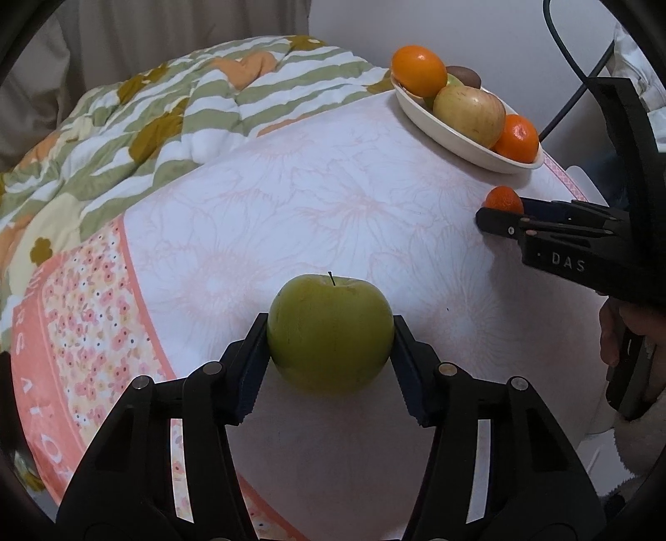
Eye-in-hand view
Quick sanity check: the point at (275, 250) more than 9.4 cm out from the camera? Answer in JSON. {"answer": true}
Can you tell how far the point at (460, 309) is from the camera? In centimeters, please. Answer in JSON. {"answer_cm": 14.4}
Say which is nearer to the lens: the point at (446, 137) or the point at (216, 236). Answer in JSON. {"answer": "point at (216, 236)"}
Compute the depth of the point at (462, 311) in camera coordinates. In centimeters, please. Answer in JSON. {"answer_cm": 14.4}
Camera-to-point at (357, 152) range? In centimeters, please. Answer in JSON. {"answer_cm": 19.7}
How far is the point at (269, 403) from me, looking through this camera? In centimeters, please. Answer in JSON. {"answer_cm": 11.0}
